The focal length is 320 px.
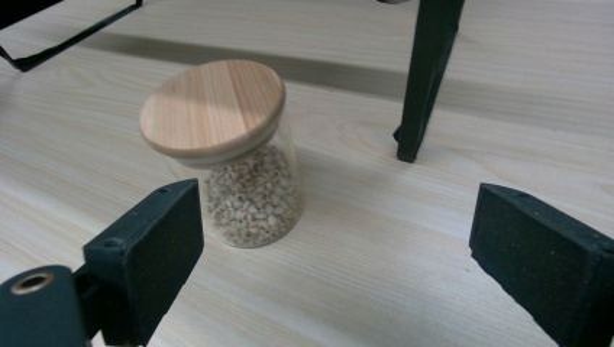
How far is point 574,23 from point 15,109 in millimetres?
574

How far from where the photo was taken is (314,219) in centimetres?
19.6

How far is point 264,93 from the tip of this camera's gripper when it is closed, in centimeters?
5.8

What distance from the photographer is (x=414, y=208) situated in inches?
7.59

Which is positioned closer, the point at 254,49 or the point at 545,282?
the point at 545,282

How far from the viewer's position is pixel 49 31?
1.496ft

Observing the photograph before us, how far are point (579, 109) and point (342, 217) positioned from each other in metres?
0.200

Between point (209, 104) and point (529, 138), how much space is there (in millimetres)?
215

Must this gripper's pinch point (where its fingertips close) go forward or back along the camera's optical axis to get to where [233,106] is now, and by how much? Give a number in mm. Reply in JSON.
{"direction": "forward", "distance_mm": 24}

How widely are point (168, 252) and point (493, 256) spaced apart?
3.28 inches

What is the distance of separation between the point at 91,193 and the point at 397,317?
22.6 centimetres

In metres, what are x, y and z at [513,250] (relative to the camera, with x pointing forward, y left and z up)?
(0.078, -0.051, -0.019)

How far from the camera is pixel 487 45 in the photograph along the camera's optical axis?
30.3 centimetres

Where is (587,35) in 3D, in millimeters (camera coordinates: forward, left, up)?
(294, -264, 130)

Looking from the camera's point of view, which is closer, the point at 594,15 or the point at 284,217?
the point at 284,217

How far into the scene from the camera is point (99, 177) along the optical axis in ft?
0.797

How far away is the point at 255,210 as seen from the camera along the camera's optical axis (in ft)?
0.588

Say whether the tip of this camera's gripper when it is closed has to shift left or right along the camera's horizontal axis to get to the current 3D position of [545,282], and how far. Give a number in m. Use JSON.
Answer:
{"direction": "right", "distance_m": 0.044}

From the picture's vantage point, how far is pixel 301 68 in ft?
1.023

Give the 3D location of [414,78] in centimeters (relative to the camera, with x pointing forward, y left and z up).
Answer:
(16.5, -5.7, 5.0)

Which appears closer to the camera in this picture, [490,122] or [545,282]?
[545,282]

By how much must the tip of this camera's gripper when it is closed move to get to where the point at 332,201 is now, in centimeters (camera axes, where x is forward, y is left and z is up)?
(9.1, -0.8, -1.2)

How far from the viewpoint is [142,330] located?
0.063 m

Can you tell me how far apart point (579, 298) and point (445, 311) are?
0.102 meters

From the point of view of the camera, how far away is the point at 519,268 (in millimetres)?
76

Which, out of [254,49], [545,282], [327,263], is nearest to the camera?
[545,282]

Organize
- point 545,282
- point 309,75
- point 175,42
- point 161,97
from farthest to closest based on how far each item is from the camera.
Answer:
point 175,42
point 309,75
point 161,97
point 545,282
